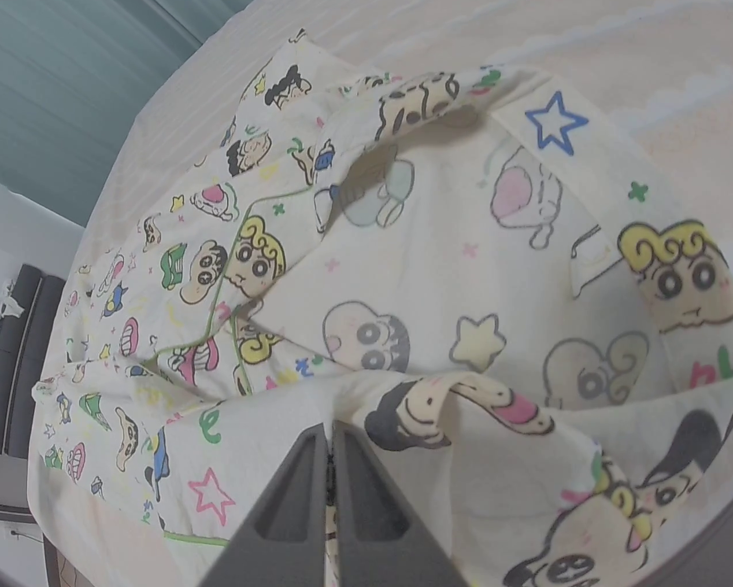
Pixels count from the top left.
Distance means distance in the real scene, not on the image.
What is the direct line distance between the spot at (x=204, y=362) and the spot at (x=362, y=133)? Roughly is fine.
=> Approximately 160 mm
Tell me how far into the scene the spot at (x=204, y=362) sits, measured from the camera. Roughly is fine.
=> Approximately 168 mm
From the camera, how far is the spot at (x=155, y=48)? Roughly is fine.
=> Approximately 905 mm
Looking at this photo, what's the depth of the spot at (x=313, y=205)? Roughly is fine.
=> Approximately 164 mm
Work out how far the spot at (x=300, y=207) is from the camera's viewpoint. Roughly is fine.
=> Approximately 166 mm
